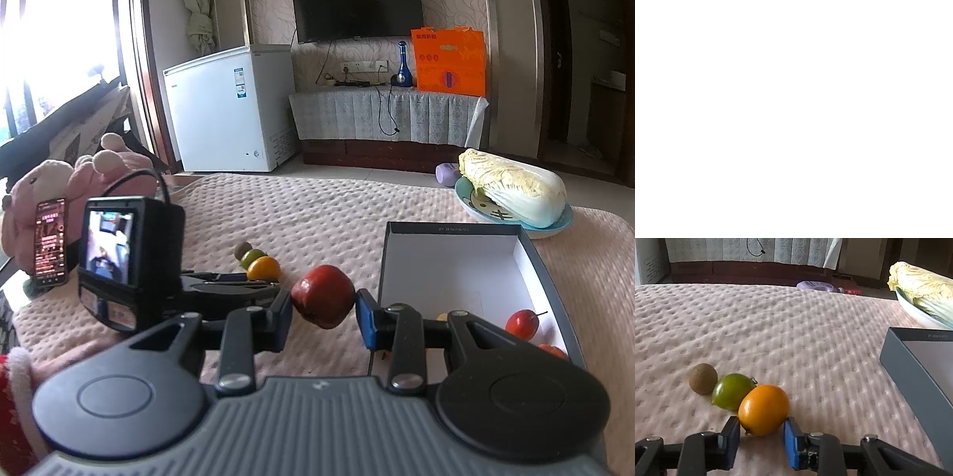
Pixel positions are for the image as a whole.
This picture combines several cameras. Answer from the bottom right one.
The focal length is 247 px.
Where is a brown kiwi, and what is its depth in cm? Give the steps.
Position in the image: (704, 378)
Endpoints: (695, 392), (709, 364)
Size in the image = sqrt((709 - 695)^2 + (392 - 364)^2) = 31 px
Physical size ≈ 2.6 cm
Distance from the camera = focal length * physical size / size in the image = 247 * 2.6 / 31 = 20.7 cm
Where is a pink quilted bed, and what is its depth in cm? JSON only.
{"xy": [664, 343], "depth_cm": 25.9}
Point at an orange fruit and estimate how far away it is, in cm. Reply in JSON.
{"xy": [764, 410], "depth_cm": 16.1}
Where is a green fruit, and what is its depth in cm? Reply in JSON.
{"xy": [732, 391], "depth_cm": 17.9}
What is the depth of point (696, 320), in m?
0.303
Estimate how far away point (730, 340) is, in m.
0.269
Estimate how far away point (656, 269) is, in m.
1.648
